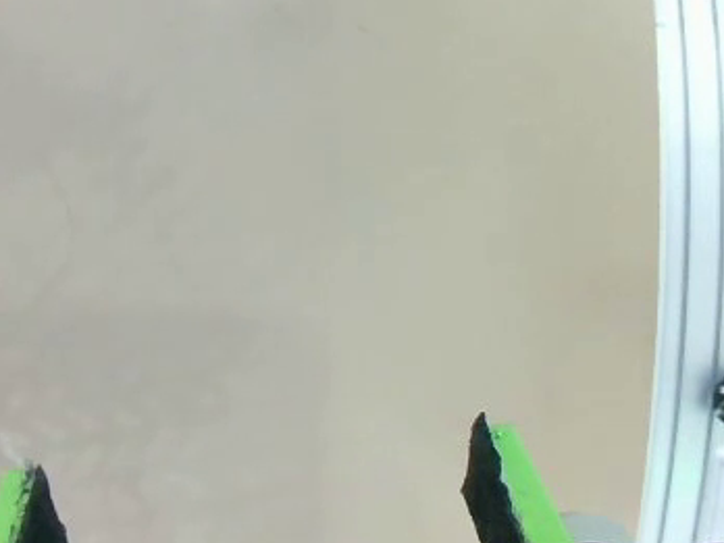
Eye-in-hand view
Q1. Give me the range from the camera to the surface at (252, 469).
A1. 291 mm from the camera.

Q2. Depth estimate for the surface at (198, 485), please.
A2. Close to 288 mm.

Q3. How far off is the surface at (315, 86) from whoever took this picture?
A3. 293 mm.

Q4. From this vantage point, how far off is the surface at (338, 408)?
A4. It's roughly 296 mm from the lens.

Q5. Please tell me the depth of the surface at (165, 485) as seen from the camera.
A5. About 286 mm.

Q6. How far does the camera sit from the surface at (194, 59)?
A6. Approximately 285 mm.

